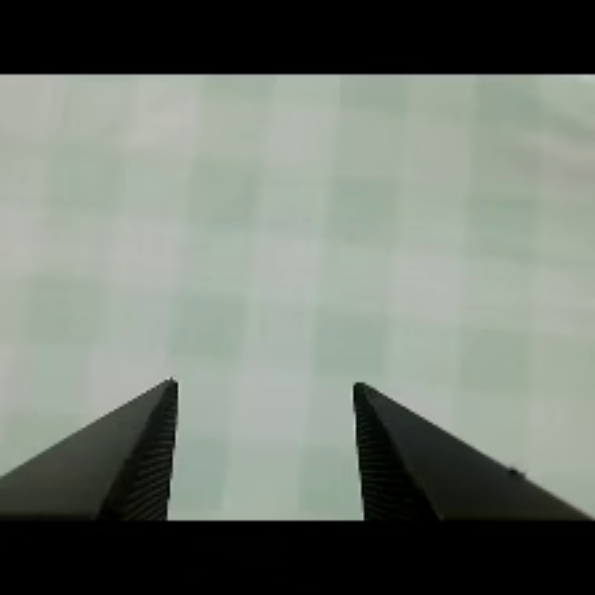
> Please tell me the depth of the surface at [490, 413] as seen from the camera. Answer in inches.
Looks like 13 in.
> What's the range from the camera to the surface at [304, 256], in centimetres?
34 cm from the camera.
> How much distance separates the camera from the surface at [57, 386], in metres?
I'd say 0.33 m.
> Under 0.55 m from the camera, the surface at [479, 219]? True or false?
True.
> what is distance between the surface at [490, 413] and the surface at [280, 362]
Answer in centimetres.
I get 11 cm.
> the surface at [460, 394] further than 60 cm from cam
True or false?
False.
